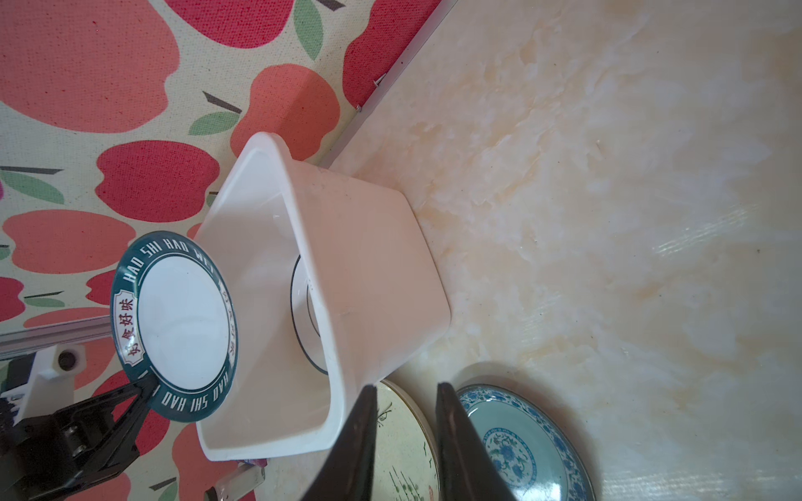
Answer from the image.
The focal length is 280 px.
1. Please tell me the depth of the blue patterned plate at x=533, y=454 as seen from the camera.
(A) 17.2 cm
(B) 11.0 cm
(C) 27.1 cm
(C) 27.1 cm
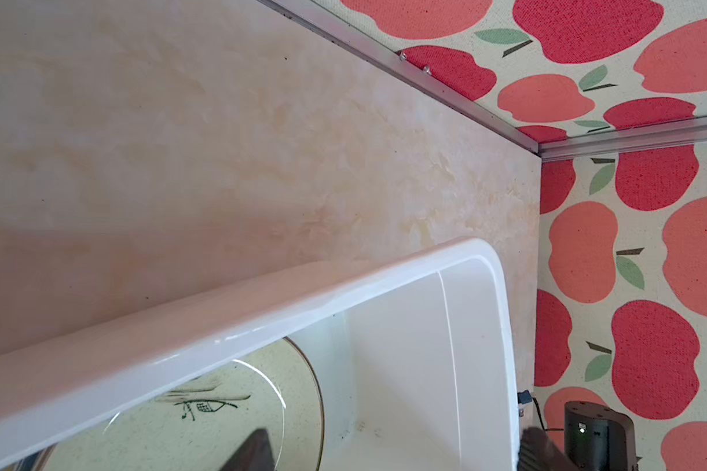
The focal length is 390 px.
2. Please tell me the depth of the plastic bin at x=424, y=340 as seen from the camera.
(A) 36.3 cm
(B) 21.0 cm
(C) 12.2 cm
(A) 36.3 cm
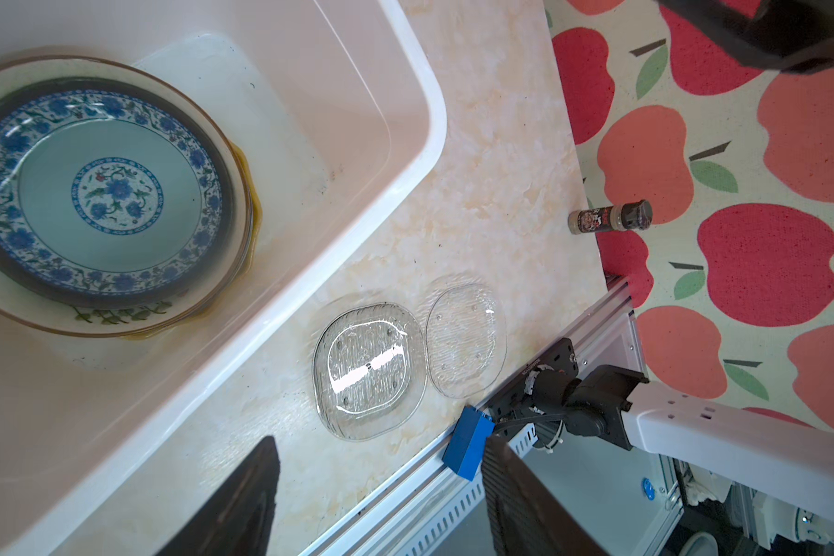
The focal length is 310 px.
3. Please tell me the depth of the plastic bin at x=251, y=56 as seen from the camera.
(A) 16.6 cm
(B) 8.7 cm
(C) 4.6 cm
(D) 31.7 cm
(D) 31.7 cm
